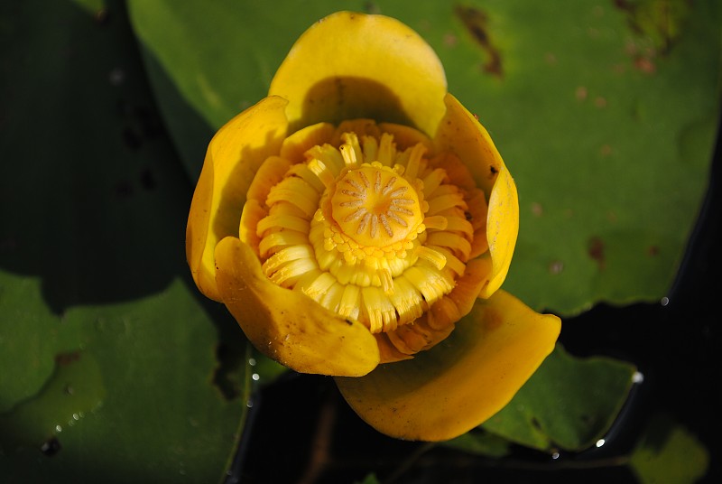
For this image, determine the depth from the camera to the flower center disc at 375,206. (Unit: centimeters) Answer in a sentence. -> The camera sees the flower center disc at 375,206 at a depth of 11.9 cm.
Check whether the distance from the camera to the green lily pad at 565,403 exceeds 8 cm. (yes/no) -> yes
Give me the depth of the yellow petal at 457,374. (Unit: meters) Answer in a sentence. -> The estimated depth of the yellow petal at 457,374 from the camera is 0.118 m.
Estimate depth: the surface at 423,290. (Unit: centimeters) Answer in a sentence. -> The surface at 423,290 appears at a camera distance of 12.3 cm.
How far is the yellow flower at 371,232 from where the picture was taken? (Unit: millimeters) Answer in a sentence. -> The yellow flower at 371,232 sits 118 mm from the camera.
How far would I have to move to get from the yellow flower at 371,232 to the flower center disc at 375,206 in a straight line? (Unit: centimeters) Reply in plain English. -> Straight-line distance, the yellow flower at 371,232 to the flower center disc at 375,206: 0.3 cm.
